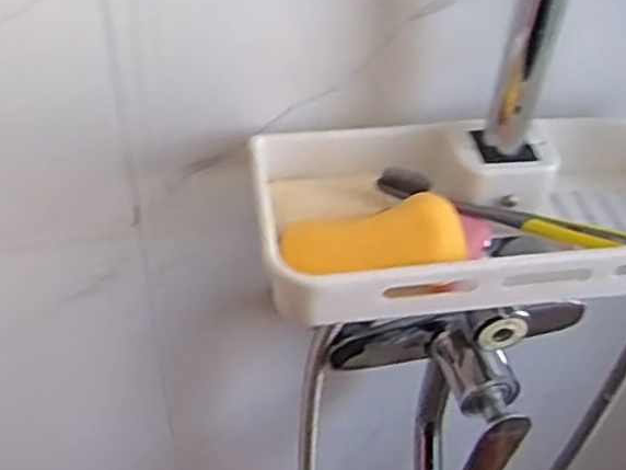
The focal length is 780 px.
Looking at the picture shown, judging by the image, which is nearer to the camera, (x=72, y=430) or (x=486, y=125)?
(x=486, y=125)

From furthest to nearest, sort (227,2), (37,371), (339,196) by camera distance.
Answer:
1. (37,371)
2. (339,196)
3. (227,2)

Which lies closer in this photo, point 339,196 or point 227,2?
point 227,2

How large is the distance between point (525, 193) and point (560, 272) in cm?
5.6

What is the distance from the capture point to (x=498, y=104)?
0.410 meters

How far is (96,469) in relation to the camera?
112.8cm

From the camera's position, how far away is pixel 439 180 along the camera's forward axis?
1.394 feet

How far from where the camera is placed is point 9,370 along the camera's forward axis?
3.524 feet

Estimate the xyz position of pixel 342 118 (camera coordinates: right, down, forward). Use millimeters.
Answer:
(17, -66, 442)

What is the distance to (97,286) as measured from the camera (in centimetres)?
51.9

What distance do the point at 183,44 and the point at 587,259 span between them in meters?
0.233

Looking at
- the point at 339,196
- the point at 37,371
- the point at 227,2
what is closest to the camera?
the point at 227,2

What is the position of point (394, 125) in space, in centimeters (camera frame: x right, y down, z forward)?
(4.7, -6.3, 44.6)

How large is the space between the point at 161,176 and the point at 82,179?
0.044 meters

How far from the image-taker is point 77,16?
0.375 metres

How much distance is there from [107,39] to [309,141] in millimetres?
116

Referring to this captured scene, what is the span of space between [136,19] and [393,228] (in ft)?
0.533

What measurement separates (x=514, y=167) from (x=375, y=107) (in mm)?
85

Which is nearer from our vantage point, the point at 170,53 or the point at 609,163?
the point at 170,53

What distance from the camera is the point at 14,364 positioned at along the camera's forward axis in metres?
1.076

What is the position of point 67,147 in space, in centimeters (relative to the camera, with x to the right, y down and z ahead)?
(-13.4, -4.9, 43.5)

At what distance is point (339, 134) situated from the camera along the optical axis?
42.6 centimetres

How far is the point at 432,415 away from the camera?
0.608 meters
